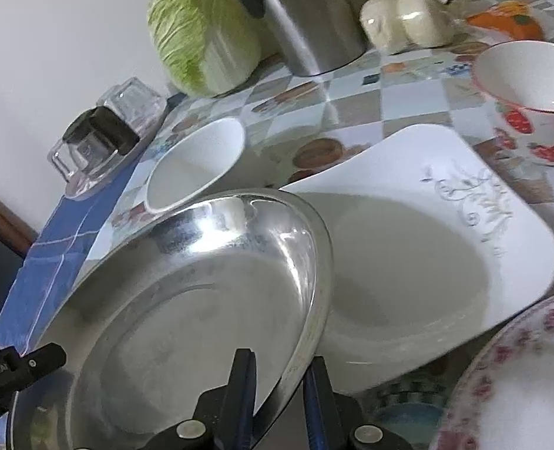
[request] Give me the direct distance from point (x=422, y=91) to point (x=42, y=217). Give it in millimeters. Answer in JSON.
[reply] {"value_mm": 1404}
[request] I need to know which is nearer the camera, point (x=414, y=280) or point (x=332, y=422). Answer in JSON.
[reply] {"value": "point (x=332, y=422)"}
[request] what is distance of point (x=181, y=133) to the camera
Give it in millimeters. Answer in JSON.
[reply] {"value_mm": 540}
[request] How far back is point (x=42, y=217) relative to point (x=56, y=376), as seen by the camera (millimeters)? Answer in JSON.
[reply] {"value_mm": 1024}
